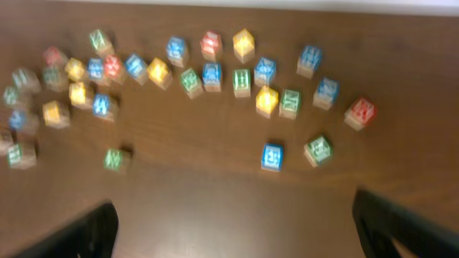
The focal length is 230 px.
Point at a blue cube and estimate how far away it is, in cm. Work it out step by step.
Position in the image: (273, 150)
Edges: (270, 169), (274, 145)
Span in pixels = sqrt((274 - 270)^2 + (169 - 145)^2) = 24 px
Actual span: about 4.0 cm
Depth = focal length * actual span / span in pixels = 230 * 4.0 / 24 = 38.3 cm
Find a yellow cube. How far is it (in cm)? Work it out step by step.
Position in the image: (268, 95)
Edges: (259, 113), (272, 89)
Span in pixels = sqrt((272 - 259)^2 + (113 - 89)^2) = 27 px
Actual span: about 4.9 cm
Depth = focal length * actual span / span in pixels = 230 * 4.9 / 27 = 41.7 cm
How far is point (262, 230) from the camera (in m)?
0.38
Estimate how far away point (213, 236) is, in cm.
38.5
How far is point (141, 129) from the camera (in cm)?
44.6
